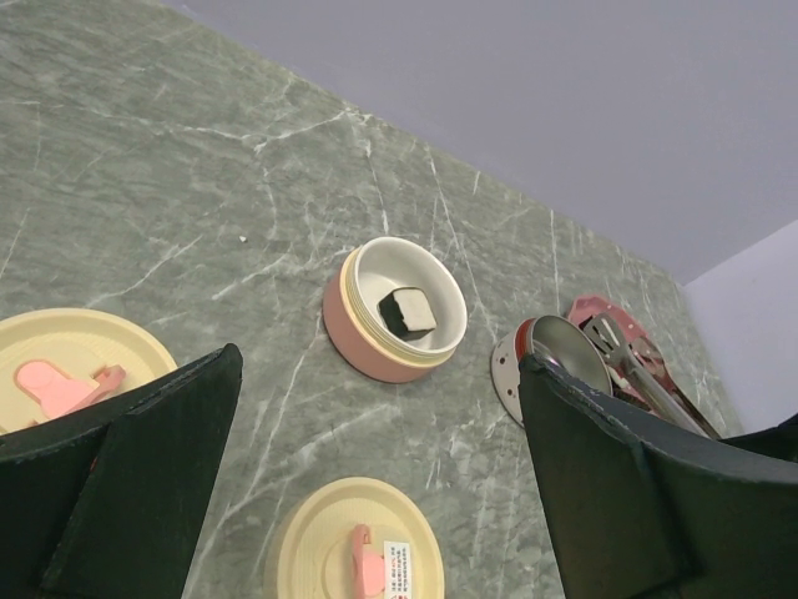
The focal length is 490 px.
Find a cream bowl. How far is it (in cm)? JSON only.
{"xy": [362, 331], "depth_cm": 36.2}
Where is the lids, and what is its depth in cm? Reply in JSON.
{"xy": [362, 549], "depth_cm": 29.8}
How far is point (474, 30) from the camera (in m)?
0.547
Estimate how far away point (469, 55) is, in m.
0.571
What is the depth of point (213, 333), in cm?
34.1
